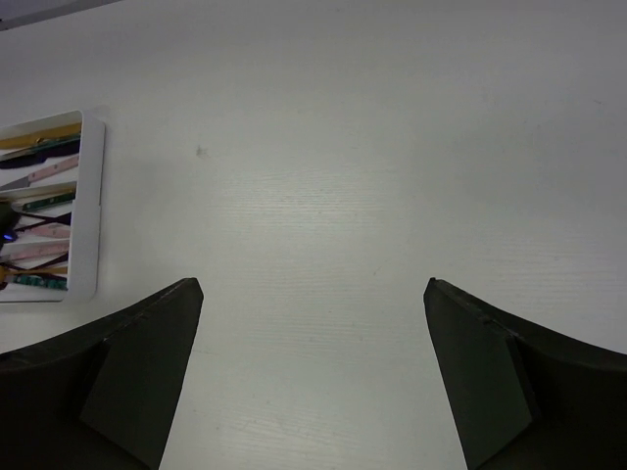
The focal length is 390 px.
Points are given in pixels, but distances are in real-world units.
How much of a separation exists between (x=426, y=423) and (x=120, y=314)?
0.346m

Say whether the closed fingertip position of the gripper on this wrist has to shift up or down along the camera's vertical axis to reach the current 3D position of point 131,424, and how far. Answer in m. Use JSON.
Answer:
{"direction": "down", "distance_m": 0.026}

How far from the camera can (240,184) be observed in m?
0.467

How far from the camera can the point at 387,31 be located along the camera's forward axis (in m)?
0.434

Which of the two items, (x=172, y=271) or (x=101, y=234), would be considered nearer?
(x=172, y=271)

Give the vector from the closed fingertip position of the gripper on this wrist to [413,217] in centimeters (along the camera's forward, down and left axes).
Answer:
(24.7, -3.7, -10.6)

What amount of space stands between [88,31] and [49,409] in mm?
701

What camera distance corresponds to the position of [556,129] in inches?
14.32

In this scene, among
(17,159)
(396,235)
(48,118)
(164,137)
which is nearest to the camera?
(396,235)

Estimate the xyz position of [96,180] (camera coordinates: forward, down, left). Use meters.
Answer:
(0.526, -0.073, 0.293)

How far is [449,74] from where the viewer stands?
404 millimetres

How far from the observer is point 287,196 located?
1.459ft

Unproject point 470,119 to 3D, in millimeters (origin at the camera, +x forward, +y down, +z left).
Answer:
(391, -116, -164)

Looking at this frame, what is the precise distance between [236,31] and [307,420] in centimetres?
48.0

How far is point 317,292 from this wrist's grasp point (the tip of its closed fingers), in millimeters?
272

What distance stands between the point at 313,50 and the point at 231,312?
0.326 m

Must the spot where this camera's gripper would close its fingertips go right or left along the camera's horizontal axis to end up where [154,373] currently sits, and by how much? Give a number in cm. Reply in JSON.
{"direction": "left", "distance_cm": 4.3}

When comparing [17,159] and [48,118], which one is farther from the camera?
[17,159]

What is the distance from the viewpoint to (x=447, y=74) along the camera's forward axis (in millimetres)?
405

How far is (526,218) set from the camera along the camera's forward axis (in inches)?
14.24

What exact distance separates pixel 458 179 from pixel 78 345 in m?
0.372

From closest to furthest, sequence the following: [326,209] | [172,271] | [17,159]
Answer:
[326,209] → [172,271] → [17,159]

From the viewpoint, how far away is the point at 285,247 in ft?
1.433

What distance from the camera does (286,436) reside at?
1.330 ft

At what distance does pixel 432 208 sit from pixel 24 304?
1.909 feet

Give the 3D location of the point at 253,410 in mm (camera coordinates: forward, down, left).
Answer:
(421, 195, 62)
